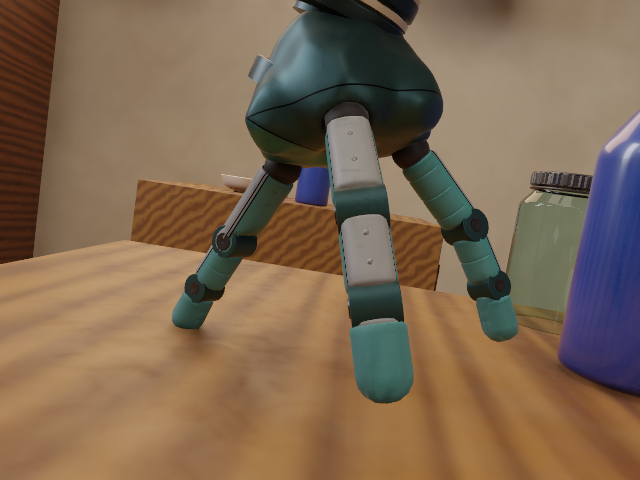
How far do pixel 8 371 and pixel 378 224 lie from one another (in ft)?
0.536

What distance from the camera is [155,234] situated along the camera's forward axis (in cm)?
157.7

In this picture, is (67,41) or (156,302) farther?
(67,41)

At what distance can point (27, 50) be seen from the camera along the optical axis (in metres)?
2.329

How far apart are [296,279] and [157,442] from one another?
360mm

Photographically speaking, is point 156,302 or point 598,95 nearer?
point 156,302

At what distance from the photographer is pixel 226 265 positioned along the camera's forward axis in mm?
301

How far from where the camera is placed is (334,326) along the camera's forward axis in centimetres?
37.6

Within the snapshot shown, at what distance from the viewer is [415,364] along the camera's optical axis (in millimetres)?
317

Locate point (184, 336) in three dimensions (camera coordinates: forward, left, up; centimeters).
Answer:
(30.1, 7.6, -5.4)

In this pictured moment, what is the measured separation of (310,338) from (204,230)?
1.276 metres

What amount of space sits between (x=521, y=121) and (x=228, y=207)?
189.0 cm

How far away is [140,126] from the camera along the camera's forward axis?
293.6 centimetres

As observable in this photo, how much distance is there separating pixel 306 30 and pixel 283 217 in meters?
1.313

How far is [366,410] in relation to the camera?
23.7 cm

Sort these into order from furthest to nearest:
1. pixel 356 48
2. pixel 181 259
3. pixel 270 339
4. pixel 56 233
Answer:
1. pixel 56 233
2. pixel 181 259
3. pixel 270 339
4. pixel 356 48

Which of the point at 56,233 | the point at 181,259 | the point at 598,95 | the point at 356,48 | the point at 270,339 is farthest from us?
the point at 56,233

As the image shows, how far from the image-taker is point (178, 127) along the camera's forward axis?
292.3cm

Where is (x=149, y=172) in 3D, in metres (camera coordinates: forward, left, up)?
(2.954, 0.939, 0.372)

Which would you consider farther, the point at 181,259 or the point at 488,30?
the point at 488,30

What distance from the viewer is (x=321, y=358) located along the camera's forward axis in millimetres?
300

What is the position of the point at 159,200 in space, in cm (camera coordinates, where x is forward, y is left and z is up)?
(156.7, 46.9, 11.5)

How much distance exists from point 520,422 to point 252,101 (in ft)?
0.637
